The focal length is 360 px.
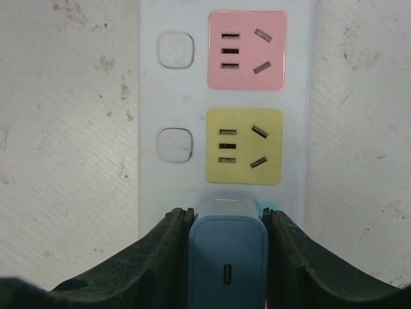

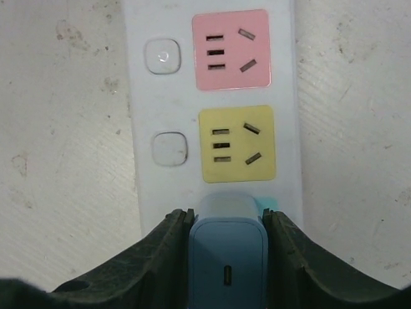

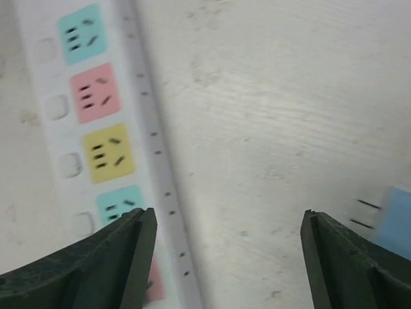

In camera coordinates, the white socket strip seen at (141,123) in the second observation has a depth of 6.9 inches.
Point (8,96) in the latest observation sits 12.4 inches from the camera.
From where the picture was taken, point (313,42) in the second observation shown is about 7.3 inches away.
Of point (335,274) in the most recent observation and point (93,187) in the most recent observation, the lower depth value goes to point (335,274) in the most recent observation.
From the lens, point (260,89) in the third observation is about 9.8 inches away.
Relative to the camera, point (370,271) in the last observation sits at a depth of 3.1 inches.
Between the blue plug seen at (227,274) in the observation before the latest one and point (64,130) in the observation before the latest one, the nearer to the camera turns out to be the blue plug seen at (227,274) in the observation before the latest one.
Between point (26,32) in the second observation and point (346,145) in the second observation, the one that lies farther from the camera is point (26,32) in the second observation.
